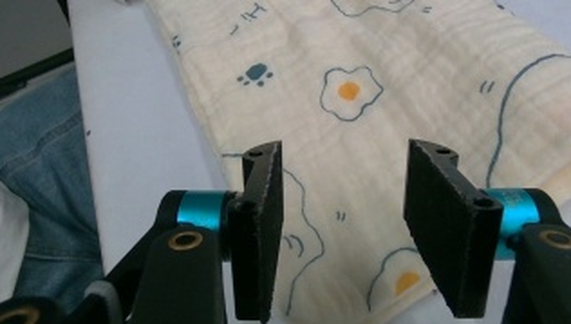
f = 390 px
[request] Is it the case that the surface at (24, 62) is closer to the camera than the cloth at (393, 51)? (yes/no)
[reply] no
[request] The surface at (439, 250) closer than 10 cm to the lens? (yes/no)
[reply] yes
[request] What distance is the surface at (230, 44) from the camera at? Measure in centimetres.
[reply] 21.5 cm
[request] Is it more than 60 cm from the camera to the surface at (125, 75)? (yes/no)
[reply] no
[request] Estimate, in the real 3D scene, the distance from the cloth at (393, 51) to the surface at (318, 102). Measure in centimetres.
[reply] 4.1 cm
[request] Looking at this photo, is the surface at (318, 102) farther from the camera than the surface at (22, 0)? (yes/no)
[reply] no
